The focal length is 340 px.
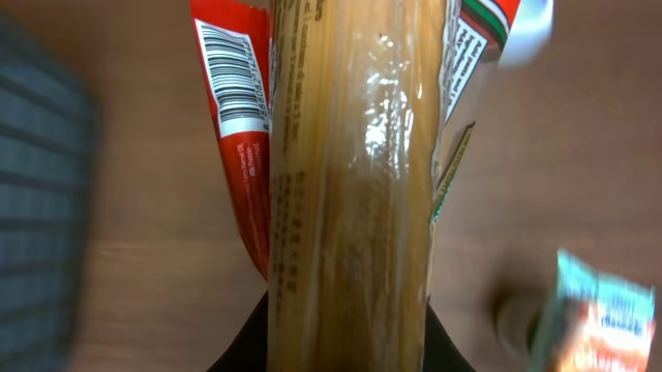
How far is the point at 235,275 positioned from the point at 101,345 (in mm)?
164

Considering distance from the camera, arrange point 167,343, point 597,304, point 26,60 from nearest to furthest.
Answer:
1. point 597,304
2. point 26,60
3. point 167,343

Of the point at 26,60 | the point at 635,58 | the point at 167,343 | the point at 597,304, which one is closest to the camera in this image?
the point at 597,304

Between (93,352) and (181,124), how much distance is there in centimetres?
27.1

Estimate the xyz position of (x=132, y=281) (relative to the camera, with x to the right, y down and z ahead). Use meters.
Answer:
(-0.224, 0.106, 0.373)

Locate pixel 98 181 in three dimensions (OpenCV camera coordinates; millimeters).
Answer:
(-272, -7, 388)

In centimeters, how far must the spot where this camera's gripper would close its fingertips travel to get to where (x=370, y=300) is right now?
4.2

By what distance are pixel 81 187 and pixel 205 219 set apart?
140mm

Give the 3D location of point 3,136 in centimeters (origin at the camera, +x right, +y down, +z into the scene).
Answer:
(-26.4, -4.0, 26.7)

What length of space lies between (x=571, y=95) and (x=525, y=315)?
0.267 metres

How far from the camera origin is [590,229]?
38.1cm

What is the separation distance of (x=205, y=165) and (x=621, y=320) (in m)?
0.420

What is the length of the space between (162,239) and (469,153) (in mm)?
366

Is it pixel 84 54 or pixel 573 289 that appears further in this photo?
pixel 84 54

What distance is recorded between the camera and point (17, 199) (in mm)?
276

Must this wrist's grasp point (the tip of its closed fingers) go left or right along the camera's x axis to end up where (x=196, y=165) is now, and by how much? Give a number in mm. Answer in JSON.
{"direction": "left", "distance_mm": 158}

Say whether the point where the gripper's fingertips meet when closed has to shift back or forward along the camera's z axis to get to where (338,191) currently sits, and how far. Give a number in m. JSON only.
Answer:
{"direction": "back", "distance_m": 0.039}

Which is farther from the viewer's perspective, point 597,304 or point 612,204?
point 612,204

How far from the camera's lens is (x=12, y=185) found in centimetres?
27.3

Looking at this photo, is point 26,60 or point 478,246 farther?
point 478,246

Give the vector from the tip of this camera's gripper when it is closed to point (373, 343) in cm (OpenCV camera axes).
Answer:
(0.8, -0.7, -3.9)

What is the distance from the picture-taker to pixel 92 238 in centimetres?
37.9

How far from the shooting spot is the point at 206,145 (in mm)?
393

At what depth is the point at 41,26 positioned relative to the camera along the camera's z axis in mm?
412

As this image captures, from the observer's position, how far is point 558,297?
0.919 feet

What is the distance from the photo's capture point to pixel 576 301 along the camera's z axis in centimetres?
27.1

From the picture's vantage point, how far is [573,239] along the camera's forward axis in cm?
38.0
